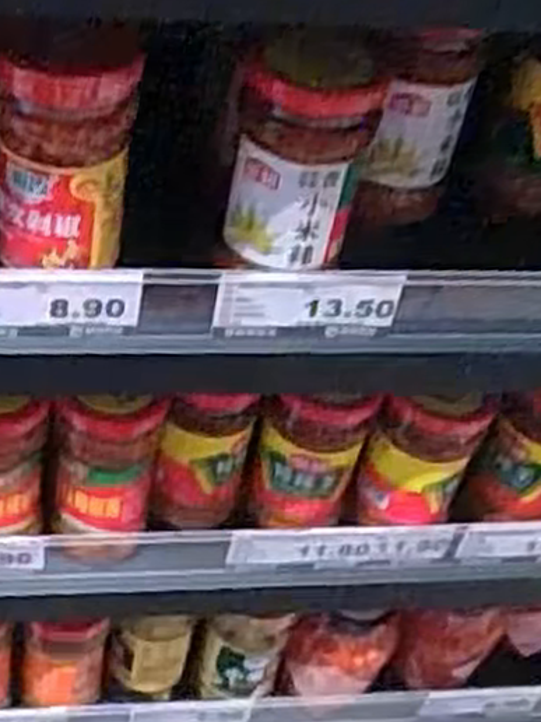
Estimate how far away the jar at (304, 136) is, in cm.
52.8
